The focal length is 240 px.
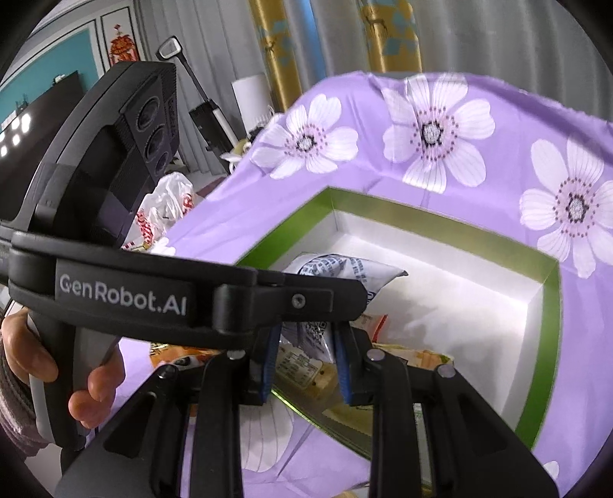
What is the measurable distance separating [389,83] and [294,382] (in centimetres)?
44.4

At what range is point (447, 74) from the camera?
26.7 cm

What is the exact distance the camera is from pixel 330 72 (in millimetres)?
735

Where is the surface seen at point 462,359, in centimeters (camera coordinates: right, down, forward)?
(13.4, 9.4, 15.6)

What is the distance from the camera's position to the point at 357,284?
9.7 cm

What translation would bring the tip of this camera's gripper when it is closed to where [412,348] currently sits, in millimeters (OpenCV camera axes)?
(90, 49, 49)

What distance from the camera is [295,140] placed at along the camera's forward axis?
520mm

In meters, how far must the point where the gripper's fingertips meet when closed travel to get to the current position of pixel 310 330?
0.023

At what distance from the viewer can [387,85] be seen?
1.035 feet

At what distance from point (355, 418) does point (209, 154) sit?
197.1 cm

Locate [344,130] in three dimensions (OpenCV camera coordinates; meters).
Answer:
(0.079, -0.258, 0.453)

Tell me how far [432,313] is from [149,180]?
247mm

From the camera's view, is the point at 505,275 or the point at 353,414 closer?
the point at 353,414

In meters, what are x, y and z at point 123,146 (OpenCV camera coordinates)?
(-0.071, -0.040, 0.063)

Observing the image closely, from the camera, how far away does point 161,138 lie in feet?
0.312

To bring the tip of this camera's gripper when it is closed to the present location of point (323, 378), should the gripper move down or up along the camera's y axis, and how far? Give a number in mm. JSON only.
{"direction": "down", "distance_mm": 57}

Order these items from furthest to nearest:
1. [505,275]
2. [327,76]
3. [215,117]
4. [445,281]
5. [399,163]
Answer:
[215,117], [327,76], [399,163], [445,281], [505,275]

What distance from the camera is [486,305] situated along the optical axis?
18.2cm

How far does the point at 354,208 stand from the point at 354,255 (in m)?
0.056

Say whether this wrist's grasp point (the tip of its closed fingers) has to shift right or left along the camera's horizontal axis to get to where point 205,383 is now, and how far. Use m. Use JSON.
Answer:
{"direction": "left", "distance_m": 0.032}

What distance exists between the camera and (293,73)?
851mm

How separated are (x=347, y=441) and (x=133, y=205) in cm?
16.1

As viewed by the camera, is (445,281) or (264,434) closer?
(264,434)

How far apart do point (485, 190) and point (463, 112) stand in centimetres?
13.9

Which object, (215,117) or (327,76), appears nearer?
(327,76)

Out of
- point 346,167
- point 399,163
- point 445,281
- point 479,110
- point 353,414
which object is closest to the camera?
point 353,414

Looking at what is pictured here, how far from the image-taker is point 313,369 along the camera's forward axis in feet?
0.524
